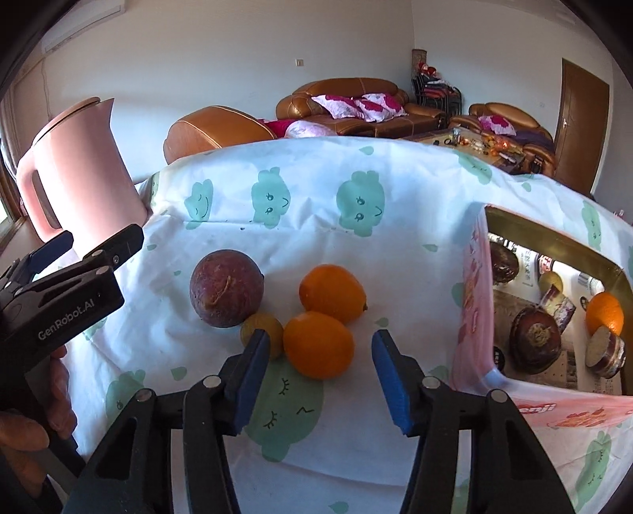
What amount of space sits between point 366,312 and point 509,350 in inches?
4.16

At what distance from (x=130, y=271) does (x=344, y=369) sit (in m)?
0.234

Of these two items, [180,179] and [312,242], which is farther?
[180,179]

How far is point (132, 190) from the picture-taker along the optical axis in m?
0.260

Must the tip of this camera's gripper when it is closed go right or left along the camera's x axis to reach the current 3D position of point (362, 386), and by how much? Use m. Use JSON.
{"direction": "right", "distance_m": 0.023}

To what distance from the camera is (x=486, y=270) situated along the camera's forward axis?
0.113m

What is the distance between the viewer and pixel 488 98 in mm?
2317

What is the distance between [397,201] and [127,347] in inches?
10.30

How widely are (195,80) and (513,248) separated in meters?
2.439

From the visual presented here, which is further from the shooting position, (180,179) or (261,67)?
(261,67)

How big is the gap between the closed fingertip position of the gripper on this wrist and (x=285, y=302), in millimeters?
48

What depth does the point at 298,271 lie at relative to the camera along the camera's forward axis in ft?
0.613

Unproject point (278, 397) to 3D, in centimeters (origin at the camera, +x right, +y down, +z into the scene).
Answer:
(-2.2, 7.0, 12.1)

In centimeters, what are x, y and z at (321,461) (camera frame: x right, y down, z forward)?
(0.1, 9.4, 9.4)

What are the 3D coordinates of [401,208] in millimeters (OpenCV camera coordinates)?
(74, -57, 204)

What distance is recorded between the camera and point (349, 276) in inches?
5.67

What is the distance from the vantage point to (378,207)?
0.210m

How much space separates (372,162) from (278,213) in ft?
0.342

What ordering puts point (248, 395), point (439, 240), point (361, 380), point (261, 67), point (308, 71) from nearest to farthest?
point (248, 395)
point (361, 380)
point (439, 240)
point (261, 67)
point (308, 71)

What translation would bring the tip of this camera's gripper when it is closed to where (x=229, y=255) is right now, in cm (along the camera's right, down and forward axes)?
(-5.5, -4.7, 1.0)

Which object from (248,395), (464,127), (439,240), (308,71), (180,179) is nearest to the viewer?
(248,395)

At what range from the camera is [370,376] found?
0.412ft

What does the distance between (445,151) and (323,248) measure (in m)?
0.158

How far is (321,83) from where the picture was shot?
2.052 m

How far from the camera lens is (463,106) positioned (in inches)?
107.69

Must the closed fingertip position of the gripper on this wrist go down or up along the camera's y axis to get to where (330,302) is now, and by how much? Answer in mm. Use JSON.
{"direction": "up", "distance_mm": 20}

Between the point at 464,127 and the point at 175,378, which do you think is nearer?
the point at 175,378
